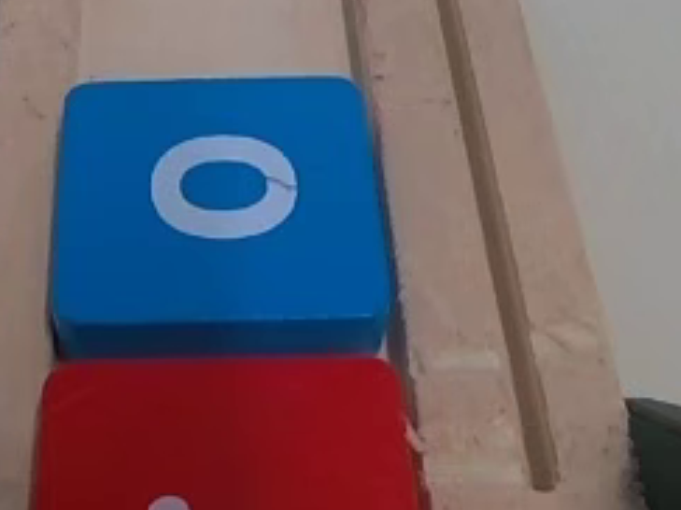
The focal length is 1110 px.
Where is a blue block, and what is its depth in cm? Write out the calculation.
Pixel: (222, 225)
Edge pixels: (58, 220), (383, 213)
Span in pixels = sqrt((383 - 58)**2 + (220 - 213)**2) = 325 px
True span ~ 3.2 cm
Depth = focal length * true span / span in pixels = 1110 * 3.2 / 325 = 10.9 cm
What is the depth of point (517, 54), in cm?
12.9
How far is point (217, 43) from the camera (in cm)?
13.3
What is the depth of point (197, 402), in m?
0.099
